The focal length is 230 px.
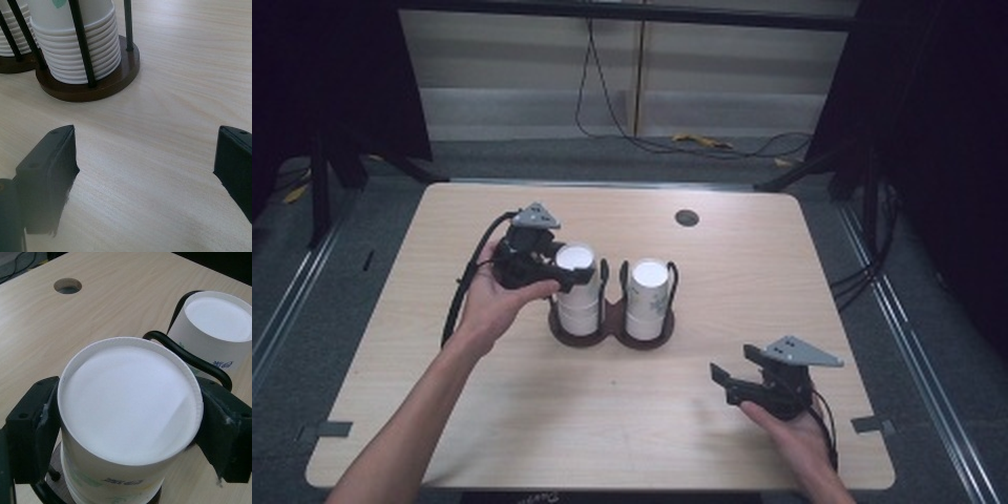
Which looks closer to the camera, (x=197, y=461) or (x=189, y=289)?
(x=197, y=461)

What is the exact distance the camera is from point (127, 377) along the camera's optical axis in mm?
93

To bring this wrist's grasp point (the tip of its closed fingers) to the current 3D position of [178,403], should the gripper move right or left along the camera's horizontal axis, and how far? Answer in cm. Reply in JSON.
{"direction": "right", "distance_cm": 2.2}

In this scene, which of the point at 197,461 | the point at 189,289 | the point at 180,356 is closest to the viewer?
the point at 180,356

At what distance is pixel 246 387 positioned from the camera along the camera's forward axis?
315mm

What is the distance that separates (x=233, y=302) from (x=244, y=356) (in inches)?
1.66

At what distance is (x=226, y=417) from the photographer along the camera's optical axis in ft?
0.25

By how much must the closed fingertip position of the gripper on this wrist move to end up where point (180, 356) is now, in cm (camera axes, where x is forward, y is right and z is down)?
(3.5, 3.6, -2.1)

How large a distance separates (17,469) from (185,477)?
0.20 m

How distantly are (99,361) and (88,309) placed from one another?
29.2 cm

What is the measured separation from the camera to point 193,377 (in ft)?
0.30

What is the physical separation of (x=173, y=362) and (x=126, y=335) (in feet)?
0.81

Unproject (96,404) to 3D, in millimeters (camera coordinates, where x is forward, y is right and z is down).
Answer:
(84, -11, 10)

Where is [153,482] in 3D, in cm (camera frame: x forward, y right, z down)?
(9.1, 1.1, 4.1)

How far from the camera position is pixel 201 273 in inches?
18.55

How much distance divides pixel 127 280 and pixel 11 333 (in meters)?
0.23

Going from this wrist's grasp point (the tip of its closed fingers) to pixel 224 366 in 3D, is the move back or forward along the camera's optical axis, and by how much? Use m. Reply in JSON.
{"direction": "forward", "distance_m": 0.050}

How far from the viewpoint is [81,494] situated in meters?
0.11

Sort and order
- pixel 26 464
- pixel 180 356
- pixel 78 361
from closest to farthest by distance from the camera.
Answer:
1. pixel 26 464
2. pixel 78 361
3. pixel 180 356

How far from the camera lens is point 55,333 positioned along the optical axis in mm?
322

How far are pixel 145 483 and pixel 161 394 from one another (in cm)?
3.4

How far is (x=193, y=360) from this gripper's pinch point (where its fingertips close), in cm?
5.7

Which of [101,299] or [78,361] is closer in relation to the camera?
[78,361]

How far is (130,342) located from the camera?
0.10 metres

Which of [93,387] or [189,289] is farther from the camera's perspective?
[189,289]

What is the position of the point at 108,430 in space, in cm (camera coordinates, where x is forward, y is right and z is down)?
(7.9, -0.6, 1.9)

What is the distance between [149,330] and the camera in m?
0.35
